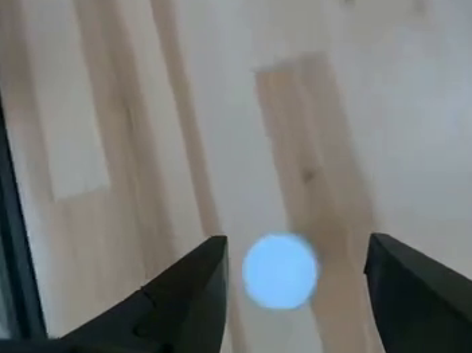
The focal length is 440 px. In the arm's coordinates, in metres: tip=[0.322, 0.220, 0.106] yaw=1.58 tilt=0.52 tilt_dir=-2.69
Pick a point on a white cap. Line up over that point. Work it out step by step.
White cap: pixel (280, 270)
Spot straight below the gripper: (333, 238)
Error right in the picture ≈ -0.014 m
Error up in the picture ≈ -0.010 m
Picture right, in the arm's axes = (cos(yaw), sin(yaw)) = (cos(1.58), sin(1.58)) = (-0.009, 1.000)
Picture up, in the arm's axes = (-sin(yaw), cos(yaw)) = (-1.000, -0.009)
Move = error right · picture right + error up · picture up = -0.014 · (-0.009, 1.000) + (-0.010) · (-1.000, -0.009) = (0.010, -0.014) m
New position = tip + move = (0.322, 0.220) + (0.010, -0.014) = (0.332, 0.206) m
Length of the move = √(0.010² + (-0.014)²) = 0.017 m
Lined up before the move (within 0.02 m)? 0.017 < 0.02, so yes
